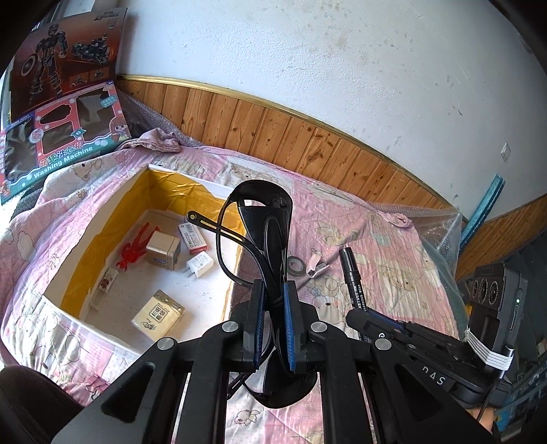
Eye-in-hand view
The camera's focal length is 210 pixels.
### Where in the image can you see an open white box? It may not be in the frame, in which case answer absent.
(103, 219)

